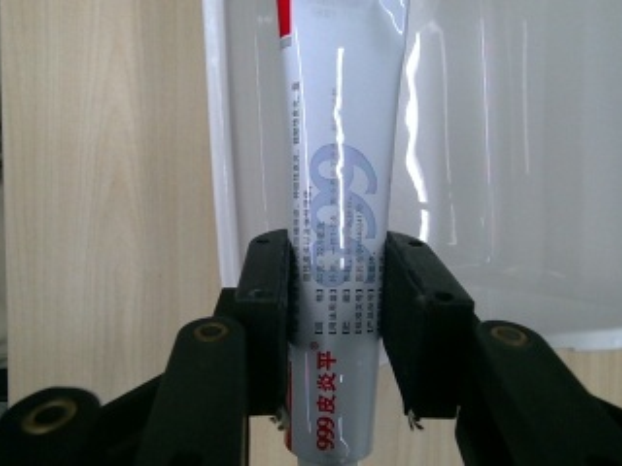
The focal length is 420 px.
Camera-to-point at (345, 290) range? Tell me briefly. 9.2 cm, roughly.
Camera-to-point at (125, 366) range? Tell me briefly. 26.6 cm, roughly.
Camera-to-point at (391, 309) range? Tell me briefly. 9.1 cm, roughly.
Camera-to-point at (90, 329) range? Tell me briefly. 26.2 cm, roughly.
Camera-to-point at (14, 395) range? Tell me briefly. 25.8 cm, roughly.
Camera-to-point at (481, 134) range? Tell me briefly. 28.8 cm, roughly.
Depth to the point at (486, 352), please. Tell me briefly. Roughly 6.8 cm.
